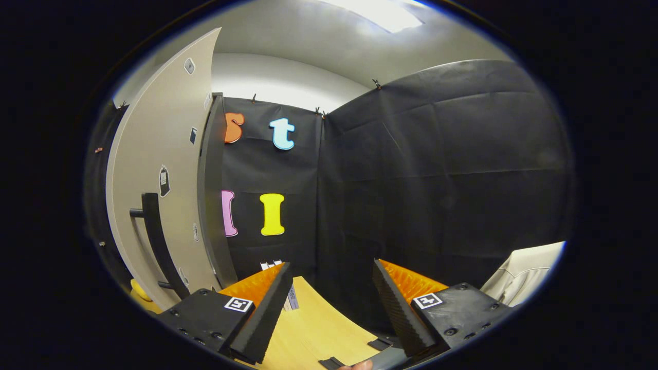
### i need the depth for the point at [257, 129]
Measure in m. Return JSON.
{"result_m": 0.857}

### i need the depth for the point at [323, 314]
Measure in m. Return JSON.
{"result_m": 0.459}

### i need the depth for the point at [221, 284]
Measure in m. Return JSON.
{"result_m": 0.295}

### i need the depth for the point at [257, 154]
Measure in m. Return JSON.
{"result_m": 0.855}

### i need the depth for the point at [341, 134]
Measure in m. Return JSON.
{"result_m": 0.928}

